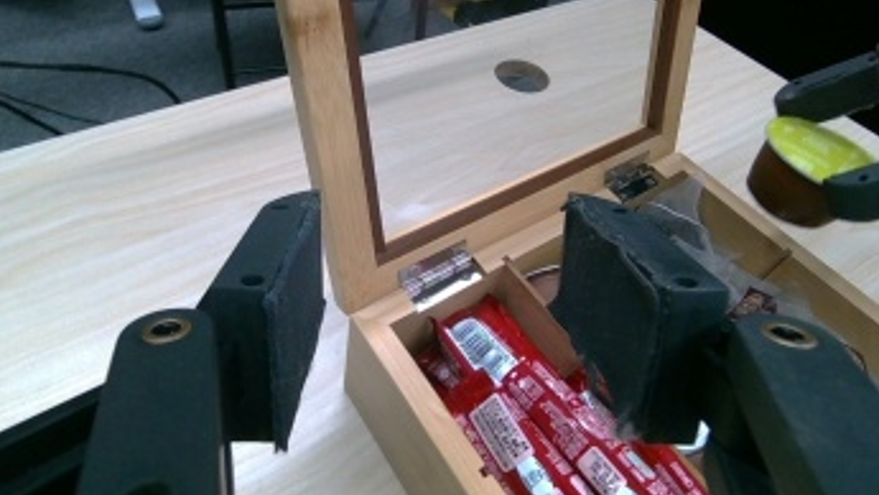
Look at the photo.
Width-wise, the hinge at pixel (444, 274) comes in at 0.020 metres.
